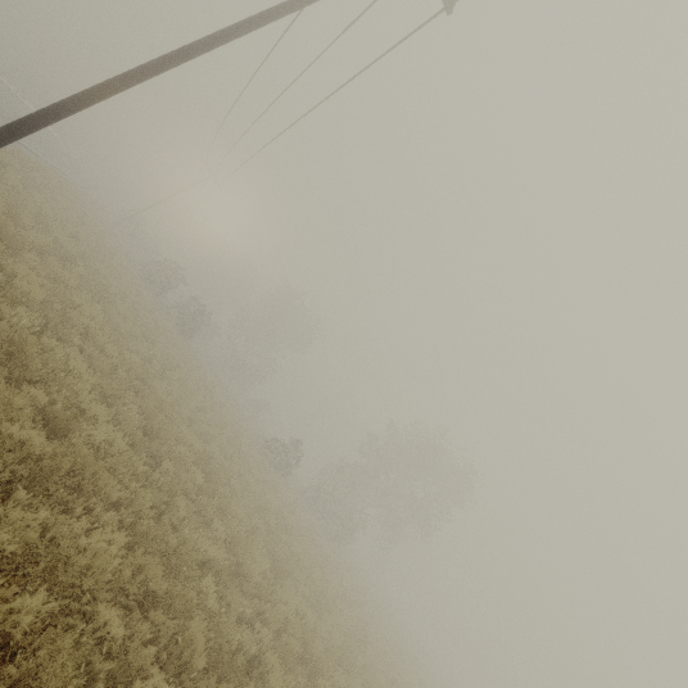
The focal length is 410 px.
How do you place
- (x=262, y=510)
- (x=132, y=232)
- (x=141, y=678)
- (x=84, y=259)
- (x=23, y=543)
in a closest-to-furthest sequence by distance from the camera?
(x=23, y=543)
(x=141, y=678)
(x=262, y=510)
(x=84, y=259)
(x=132, y=232)

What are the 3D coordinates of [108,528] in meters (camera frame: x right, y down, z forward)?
(-3.13, 2.46, 5.47)

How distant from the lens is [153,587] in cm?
549

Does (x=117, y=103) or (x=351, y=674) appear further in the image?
(x=117, y=103)

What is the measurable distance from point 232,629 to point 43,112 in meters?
9.60

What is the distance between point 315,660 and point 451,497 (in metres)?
33.1

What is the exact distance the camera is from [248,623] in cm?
818

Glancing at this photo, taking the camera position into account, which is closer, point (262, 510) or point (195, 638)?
point (195, 638)

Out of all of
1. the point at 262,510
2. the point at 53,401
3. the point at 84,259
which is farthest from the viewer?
the point at 84,259

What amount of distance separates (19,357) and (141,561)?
363 centimetres

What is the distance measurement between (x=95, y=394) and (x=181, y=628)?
15.3 feet

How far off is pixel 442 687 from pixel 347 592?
2091cm

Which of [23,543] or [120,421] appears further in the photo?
[120,421]

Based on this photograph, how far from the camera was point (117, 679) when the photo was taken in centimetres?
437

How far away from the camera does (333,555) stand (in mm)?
25063

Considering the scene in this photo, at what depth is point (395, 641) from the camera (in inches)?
1044

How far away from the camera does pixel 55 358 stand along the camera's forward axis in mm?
7506

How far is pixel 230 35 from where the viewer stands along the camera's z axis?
8.50 metres
